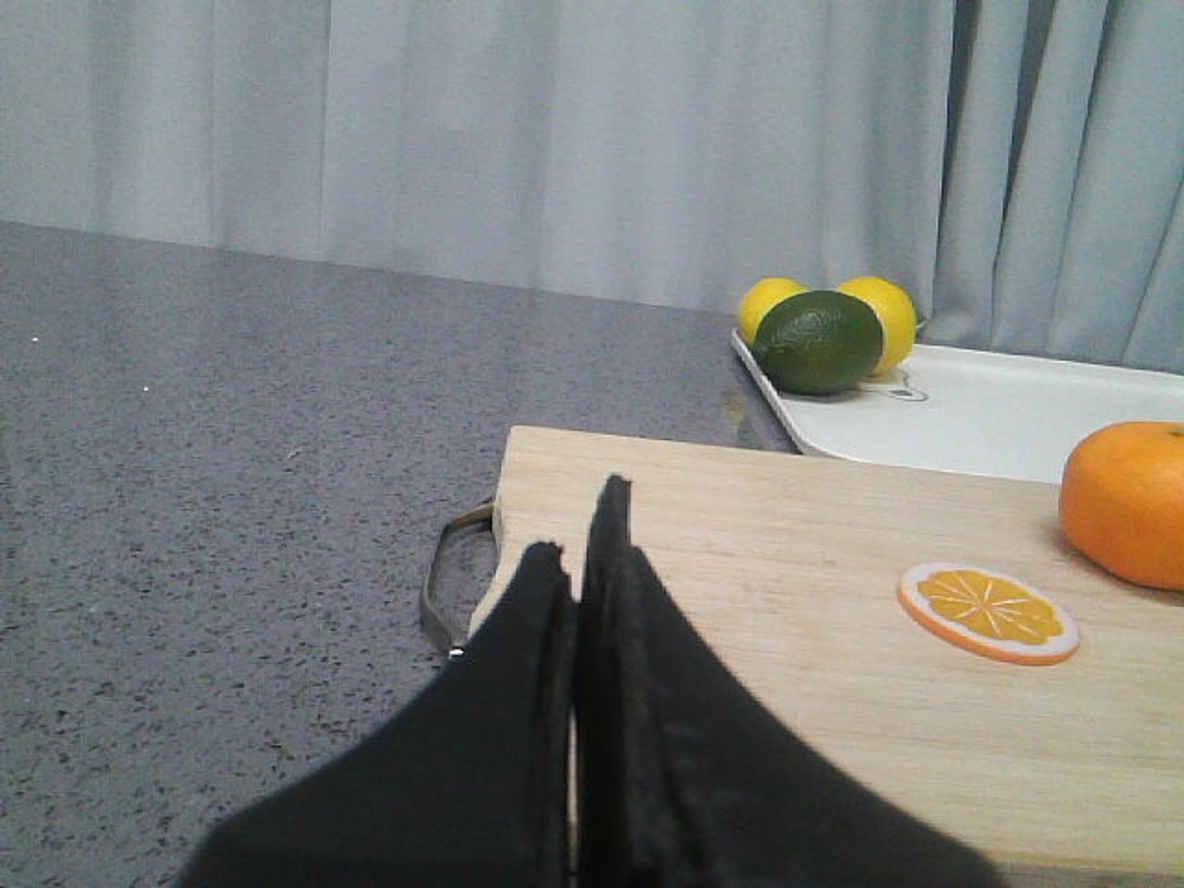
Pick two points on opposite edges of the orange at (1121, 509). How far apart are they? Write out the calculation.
Physical size ≈ 6.1 cm
Endpoints: (1121, 422), (1121, 578)
Size in pixels = 578 − 422 = 156 px
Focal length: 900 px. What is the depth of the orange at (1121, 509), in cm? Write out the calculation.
Distance = focal length × physical size ÷ size in pixels = 900 × 6.1 ÷ 156 = 35.2 cm
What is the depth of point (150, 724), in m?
0.232
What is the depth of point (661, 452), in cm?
41.1
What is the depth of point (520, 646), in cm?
8.7
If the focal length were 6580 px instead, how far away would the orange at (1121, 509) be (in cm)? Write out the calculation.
Distance = focal length × physical size ÷ size in pixels = 6580 × 6.1 ÷ 156 = 257.3 cm
